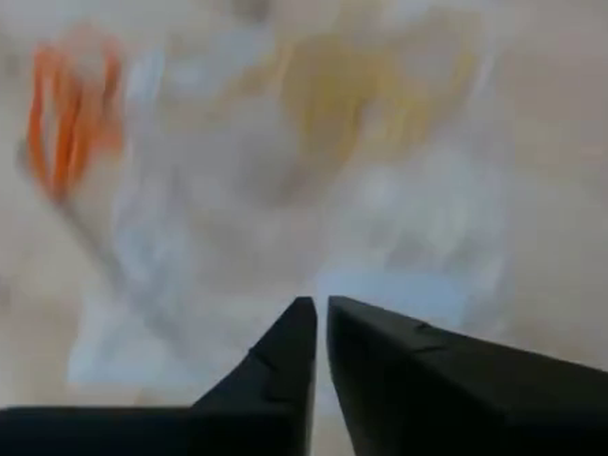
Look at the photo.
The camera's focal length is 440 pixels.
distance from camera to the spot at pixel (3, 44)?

28.4 centimeters

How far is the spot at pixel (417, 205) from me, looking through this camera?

15.0 centimeters

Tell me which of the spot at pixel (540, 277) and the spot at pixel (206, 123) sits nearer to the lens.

The spot at pixel (540, 277)

